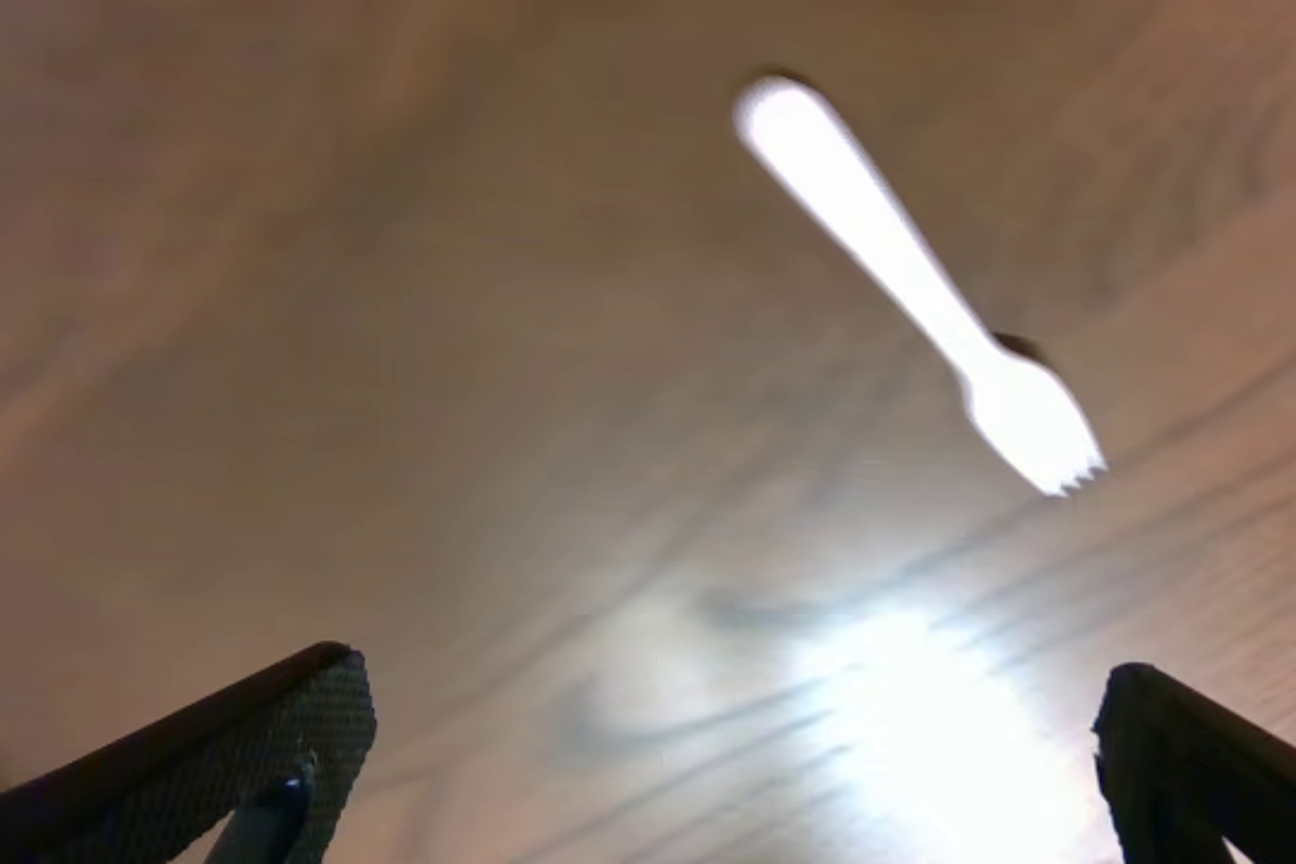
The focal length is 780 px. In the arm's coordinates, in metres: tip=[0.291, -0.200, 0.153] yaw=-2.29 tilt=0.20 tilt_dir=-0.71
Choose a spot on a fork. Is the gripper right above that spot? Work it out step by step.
Fork: pixel (1018, 404)
Where the gripper would land: (730, 425)
Error right in the picture ≈ 0.091 m
Error up in the picture ≈ 0.009 m
Picture right, in the arm's axes = (cos(yaw), sin(yaw)) = (cos(-2.29), sin(-2.29)) = (-0.659, -0.752)
Picture up, in the arm's axes = (-sin(yaw), cos(yaw)) = (0.752, -0.659)
Move = error right × picture right + error up × picture up = 0.091 × (-0.659, -0.752) + 0.009 × (0.752, -0.659) = (-0.053, -0.074) m
New position = tip + move = (0.291, -0.200) + (-0.053, -0.074) = (0.238, -0.274) m
Distance to move = √((-0.053)² + (-0.074)²) = 0.091 m
Lined up (within 0.02 m)? 0.091 ≥ 0.02, so no
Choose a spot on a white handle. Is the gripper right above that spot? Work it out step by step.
White handle: pixel (795, 135)
Where the gripper would land: (730, 425)
Error right in the picture ≈ 0.018 m
Error up in the picture ≈ 0.087 m
Picture right, in the arm's axes = (cos(yaw), sin(yaw)) = (cos(-2.29), sin(-2.29)) = (-0.659, -0.752)
Picture up, in the arm's axes = (-sin(yaw), cos(yaw)) = (0.752, -0.659)
Move = error right × picture right + error up × picture up = 0.018 × (-0.659, -0.752) + 0.087 × (0.752, -0.659) = (0.054, -0.071) m
New position = tip + move = (0.291, -0.200) + (0.054, -0.071) = (0.345, -0.271) m
Distance to move = √(0.054² + (-0.071)²) = 0.089 m
Lined up (within 0.02 m)? 0.089 ≥ 0.02, so no
